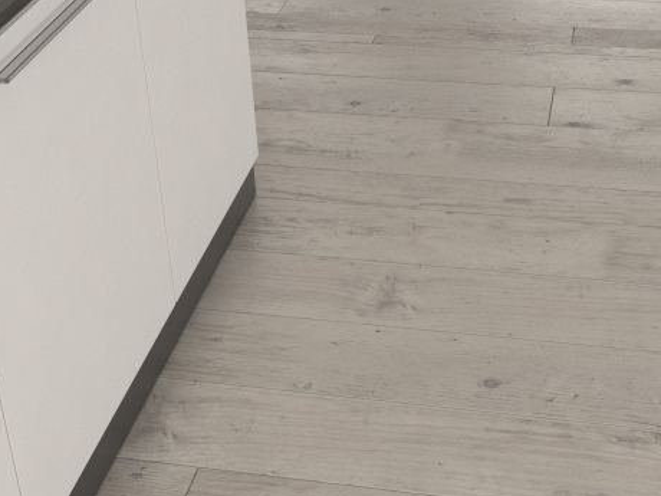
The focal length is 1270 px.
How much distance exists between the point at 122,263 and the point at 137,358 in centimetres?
20

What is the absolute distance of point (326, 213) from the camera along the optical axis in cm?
289

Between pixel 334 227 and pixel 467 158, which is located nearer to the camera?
pixel 334 227

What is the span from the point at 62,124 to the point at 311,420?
0.75 m

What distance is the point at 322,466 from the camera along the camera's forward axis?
222 centimetres

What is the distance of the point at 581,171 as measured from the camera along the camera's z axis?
298cm

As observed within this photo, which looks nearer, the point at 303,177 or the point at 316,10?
the point at 303,177

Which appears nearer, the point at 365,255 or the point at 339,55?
the point at 365,255

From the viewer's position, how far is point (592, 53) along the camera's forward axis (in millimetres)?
3514

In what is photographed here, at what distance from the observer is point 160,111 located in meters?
2.28

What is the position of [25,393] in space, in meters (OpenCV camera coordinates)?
(-0.44, 0.20, 1.86)

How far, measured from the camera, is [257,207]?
115 inches

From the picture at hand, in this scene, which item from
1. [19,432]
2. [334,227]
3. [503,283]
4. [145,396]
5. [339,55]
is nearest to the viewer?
[19,432]

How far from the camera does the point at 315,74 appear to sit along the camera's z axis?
138 inches

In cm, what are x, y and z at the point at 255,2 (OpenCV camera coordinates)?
(-24, -77, 395)

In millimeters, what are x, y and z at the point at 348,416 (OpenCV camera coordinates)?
(33, 297, 2323)

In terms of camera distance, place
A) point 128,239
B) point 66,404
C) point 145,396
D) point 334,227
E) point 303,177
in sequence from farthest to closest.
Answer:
point 303,177, point 334,227, point 145,396, point 128,239, point 66,404

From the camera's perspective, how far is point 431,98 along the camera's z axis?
3337 millimetres

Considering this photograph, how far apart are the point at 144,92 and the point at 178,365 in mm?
563

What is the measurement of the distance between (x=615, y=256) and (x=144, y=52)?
111 centimetres

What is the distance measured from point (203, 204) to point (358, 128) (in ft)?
2.49

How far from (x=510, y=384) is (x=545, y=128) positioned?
0.99 m

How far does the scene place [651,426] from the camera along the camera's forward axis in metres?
2.26
